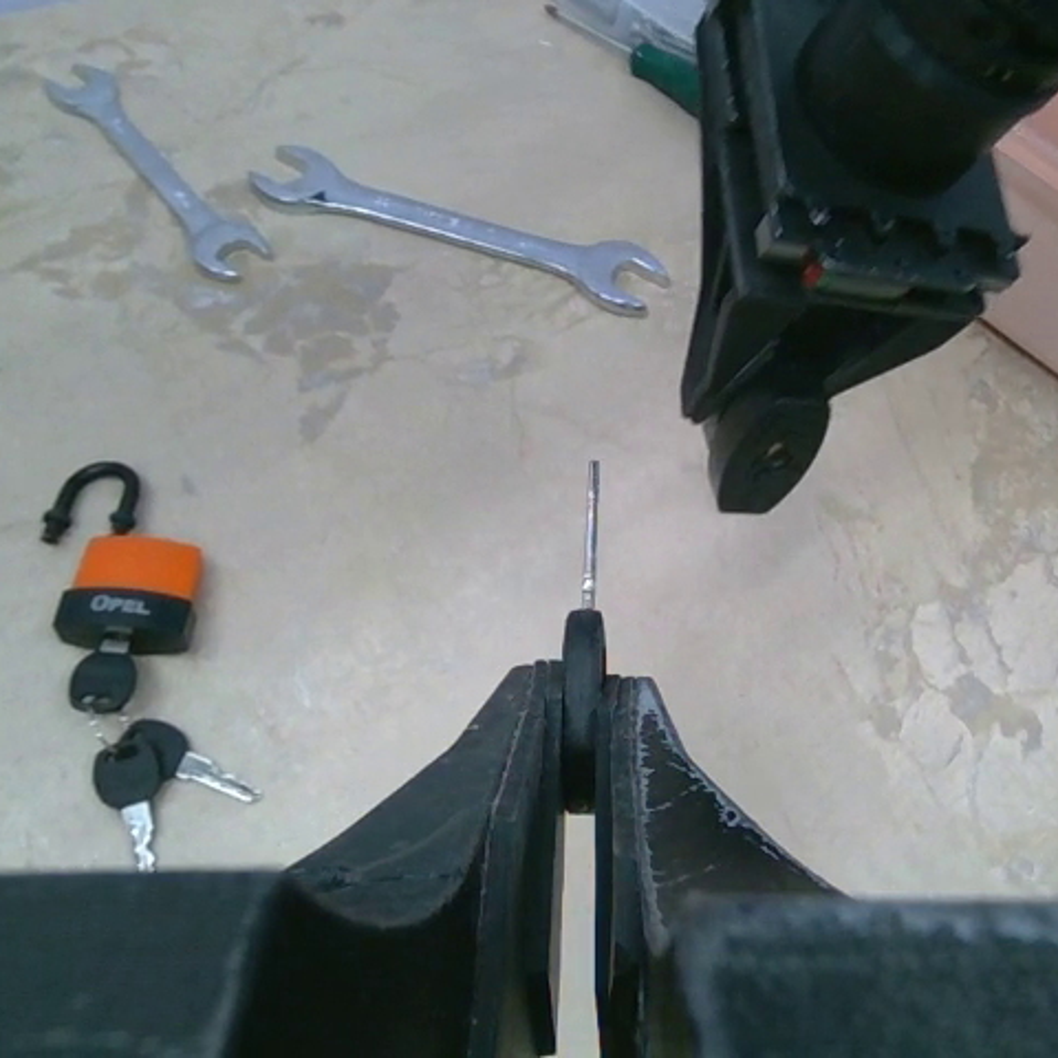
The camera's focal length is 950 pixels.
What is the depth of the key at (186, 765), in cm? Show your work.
Real size ≈ 4.3 cm
Opposite edges: (133, 723), (223, 794)
Apparent size = √((223 - 133)² + (794 - 723)²) = 115 px
Distance from the camera = focal length × real size / apparent size = 950 × 4.3 / 115 = 35.5 cm
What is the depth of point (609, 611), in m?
0.419
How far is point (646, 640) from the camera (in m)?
0.416
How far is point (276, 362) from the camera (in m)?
0.447
